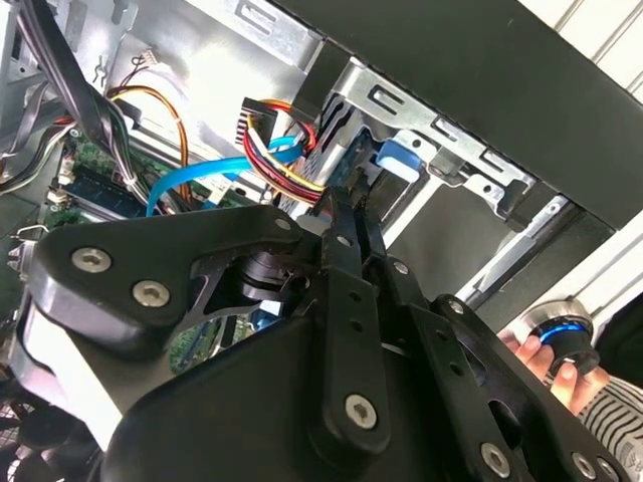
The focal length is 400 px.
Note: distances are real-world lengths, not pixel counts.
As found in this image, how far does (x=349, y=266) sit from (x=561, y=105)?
8.7 centimetres

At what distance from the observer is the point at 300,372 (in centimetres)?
7.4

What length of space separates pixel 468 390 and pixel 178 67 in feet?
0.93

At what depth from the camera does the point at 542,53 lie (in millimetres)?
118

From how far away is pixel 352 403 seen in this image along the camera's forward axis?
63 millimetres

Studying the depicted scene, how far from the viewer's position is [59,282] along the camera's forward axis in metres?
0.06

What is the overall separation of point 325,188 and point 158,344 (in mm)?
103

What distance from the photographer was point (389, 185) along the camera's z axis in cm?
16.4

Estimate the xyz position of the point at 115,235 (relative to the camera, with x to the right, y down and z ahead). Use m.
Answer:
(-0.040, -0.001, 0.077)

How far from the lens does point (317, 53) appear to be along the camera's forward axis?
0.402 ft

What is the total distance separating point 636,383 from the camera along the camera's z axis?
2.136ft

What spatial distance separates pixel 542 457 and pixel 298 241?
7.5cm

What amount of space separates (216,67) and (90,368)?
262 mm

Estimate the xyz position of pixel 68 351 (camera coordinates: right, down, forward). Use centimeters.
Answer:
(-4.1, 1.9, 6.5)

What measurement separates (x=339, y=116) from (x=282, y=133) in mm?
101

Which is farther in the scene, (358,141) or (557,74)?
(358,141)

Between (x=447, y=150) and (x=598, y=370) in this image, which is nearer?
(x=447, y=150)

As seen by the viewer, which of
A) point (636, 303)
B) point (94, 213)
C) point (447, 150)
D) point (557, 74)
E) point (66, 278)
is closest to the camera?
point (66, 278)

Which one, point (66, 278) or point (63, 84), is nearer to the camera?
point (66, 278)

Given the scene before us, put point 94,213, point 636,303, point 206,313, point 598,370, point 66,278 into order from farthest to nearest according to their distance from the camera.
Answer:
point 636,303
point 598,370
point 94,213
point 206,313
point 66,278

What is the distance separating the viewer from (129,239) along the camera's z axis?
3.09 inches

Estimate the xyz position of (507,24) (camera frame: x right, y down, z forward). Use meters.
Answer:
(0.054, -0.062, 0.113)

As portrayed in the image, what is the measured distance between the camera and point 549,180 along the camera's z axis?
140mm
